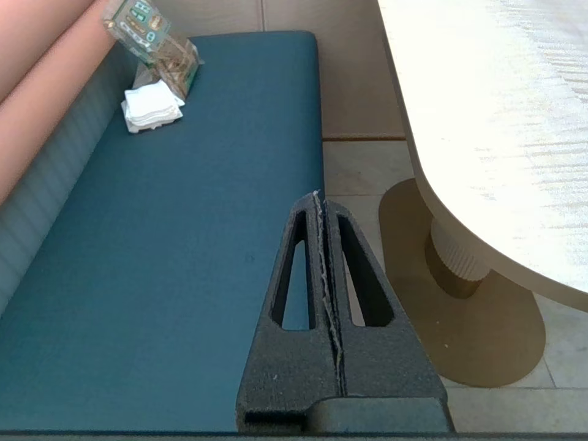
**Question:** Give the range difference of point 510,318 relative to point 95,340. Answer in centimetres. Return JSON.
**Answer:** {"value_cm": 47.9}

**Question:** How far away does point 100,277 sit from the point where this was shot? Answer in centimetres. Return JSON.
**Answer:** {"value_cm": 69.9}

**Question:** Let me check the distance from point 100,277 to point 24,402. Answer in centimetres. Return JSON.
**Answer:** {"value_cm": 22.0}

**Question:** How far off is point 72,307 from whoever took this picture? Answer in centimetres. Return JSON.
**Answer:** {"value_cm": 65.9}

